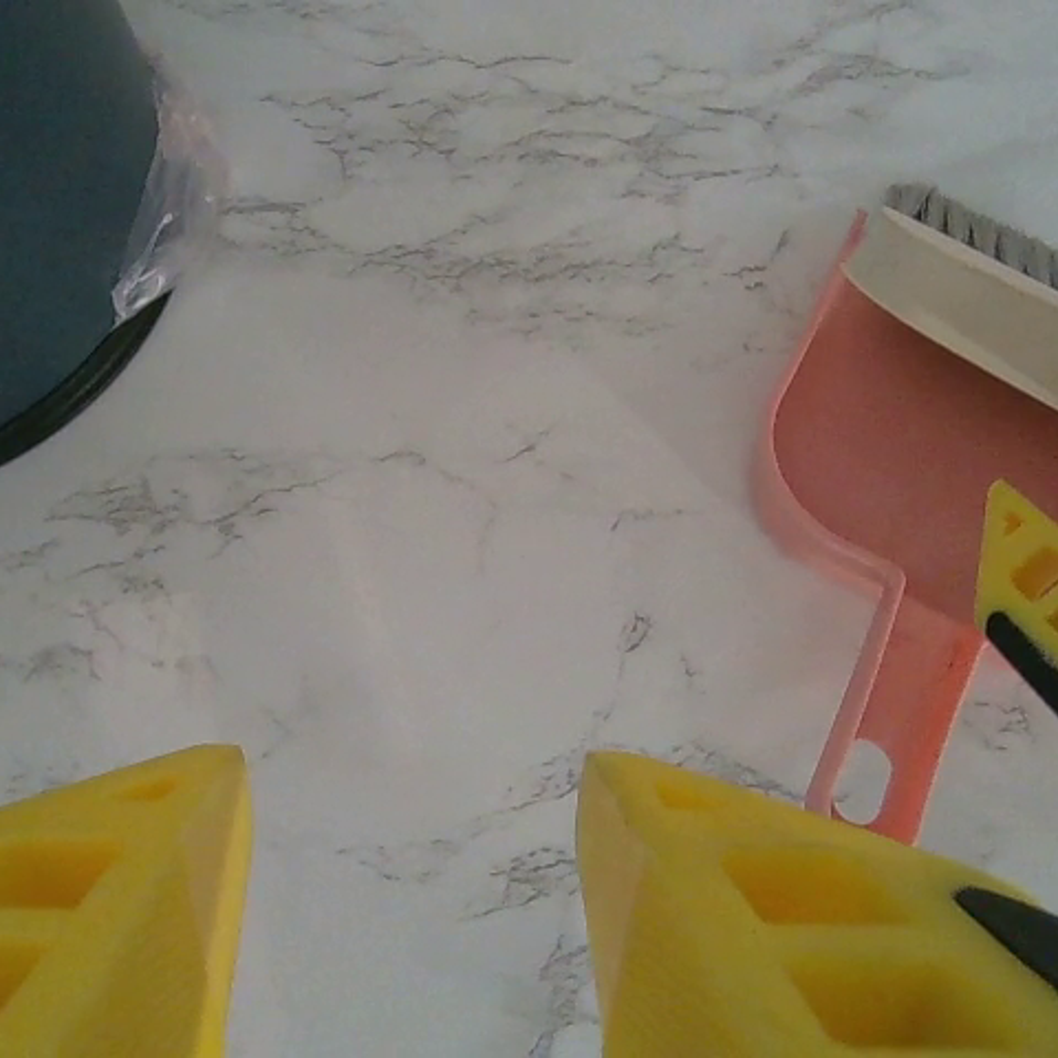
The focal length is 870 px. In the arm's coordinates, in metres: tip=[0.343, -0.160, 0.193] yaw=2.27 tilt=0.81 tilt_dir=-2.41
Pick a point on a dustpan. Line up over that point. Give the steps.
Dustpan: at (895, 441)
Spot straight below the gripper: (437, 788)
Offset right in the image: about 0.154 m
Offset up in the image: about 0.112 m
Image right, in the arm's axes = (cos(yaw), sin(yaw)) = (cos(2.27), sin(2.27)) = (-0.644, 0.765)
Image up, in the arm's axes = (-sin(yaw), cos(yaw)) = (-0.765, -0.644)
Move = offset right * image right + offset up * image up = 0.154 * (-0.644, 0.765) + 0.112 * (-0.765, -0.644) = (-0.185, 0.046) m
Target = tip + move = (0.343, -0.160) + (-0.185, 0.046) = (0.158, -0.114) m
Distance to move = sqrt((-0.185)^2 + 0.046^2) = 0.191 m
Lined up before moving (within 0.02 m)? 0.191 >= 0.02, so no
